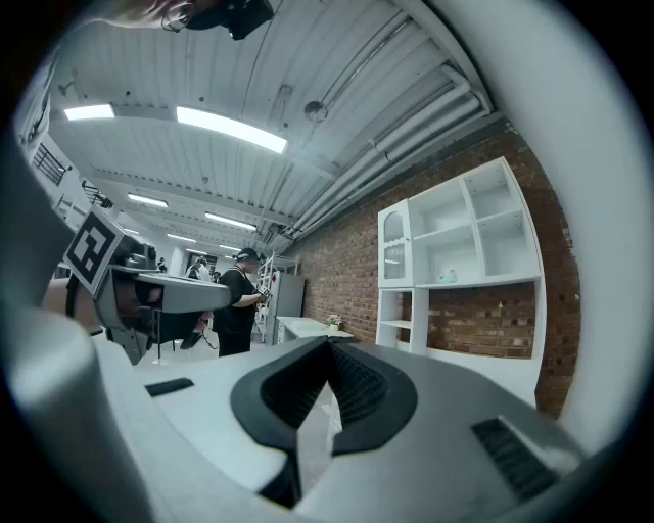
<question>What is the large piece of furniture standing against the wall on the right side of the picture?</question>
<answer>A white hutch cabinet</answer>
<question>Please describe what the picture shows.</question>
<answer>The picture shows a fisheye view from a gripper in a large indoor workspace with a brick wall, a white shelving unit, a ceiling with bright lights, and a person in dark clothing standing in the background.</answer>
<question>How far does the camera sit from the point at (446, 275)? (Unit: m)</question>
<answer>0.75m, roughly.</answer>
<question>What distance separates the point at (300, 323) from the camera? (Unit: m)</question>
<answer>Its depth is about 2.02m.</answer>
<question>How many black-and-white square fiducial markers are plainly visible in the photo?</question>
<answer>There is one black-and-white square marker plainly visible.</answer>
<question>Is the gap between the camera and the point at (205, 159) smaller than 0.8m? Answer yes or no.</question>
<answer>No</answer>
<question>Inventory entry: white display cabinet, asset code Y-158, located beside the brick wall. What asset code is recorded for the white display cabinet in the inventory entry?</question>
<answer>The recorded asset code is Y-158.</answer>
